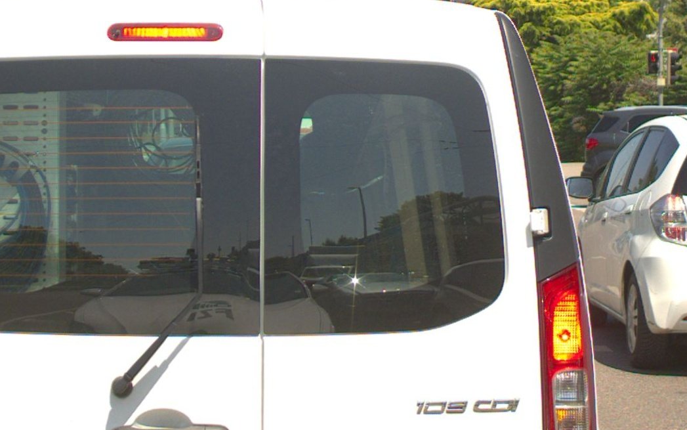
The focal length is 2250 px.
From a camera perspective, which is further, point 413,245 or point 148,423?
point 413,245

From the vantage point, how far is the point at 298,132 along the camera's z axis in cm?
447

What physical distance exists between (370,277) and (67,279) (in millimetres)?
596

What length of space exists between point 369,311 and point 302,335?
0.18 meters

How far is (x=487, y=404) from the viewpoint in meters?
4.48

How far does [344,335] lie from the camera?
4.45 metres

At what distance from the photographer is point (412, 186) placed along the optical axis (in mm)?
4837

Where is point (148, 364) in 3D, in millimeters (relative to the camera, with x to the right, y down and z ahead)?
(-379, 288, 4384)

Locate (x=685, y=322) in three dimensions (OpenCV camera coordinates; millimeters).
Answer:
(1951, 605, 12902)

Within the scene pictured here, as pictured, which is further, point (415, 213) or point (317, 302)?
point (415, 213)

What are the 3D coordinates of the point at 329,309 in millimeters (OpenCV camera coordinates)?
(-29, 184, 4428)

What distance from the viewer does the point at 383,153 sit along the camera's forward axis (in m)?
4.98

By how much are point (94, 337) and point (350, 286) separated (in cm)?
55

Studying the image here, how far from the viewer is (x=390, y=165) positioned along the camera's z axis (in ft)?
16.4

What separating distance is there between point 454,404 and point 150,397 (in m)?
0.61

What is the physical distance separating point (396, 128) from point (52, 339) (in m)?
0.88

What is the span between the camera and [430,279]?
480 centimetres

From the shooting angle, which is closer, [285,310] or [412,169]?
[285,310]

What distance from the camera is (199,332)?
4.31 meters

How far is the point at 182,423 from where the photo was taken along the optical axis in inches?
173

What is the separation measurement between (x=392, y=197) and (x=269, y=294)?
34.1 inches
